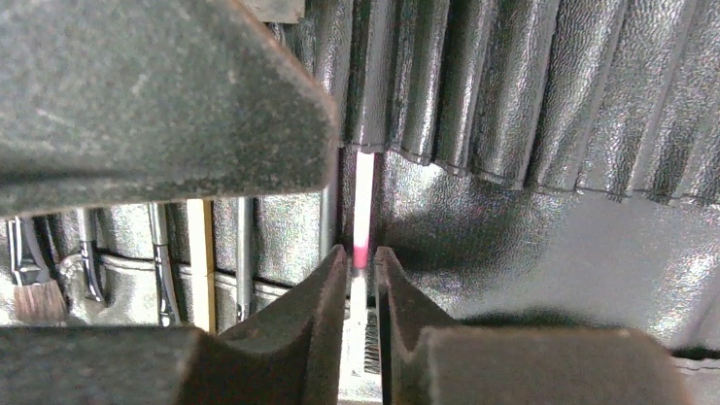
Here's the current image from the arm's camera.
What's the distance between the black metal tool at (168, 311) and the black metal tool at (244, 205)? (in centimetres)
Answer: 6.3 cm
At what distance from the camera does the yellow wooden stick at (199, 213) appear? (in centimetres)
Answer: 15.7 cm
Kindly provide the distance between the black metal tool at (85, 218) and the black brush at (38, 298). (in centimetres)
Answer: 5.2 cm
